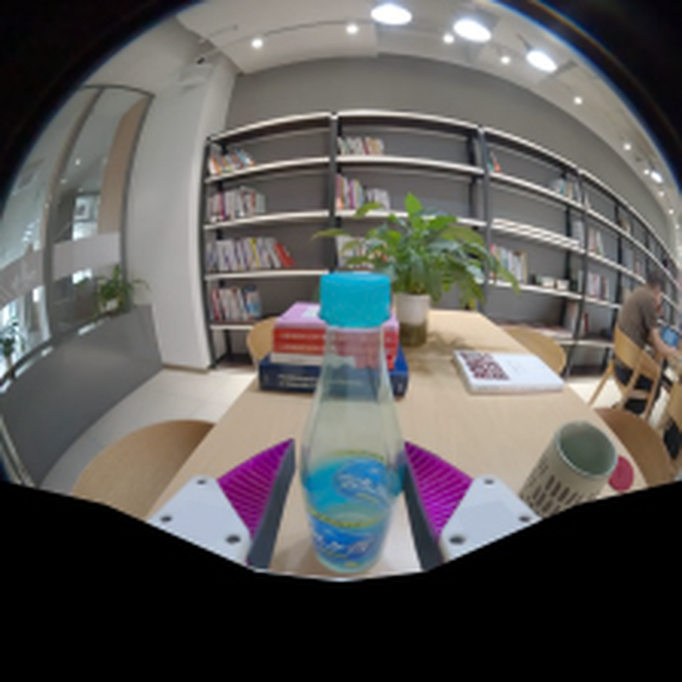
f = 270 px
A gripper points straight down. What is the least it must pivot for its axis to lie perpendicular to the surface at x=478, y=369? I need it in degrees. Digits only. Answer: 1
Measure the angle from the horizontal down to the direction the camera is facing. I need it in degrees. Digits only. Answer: 20
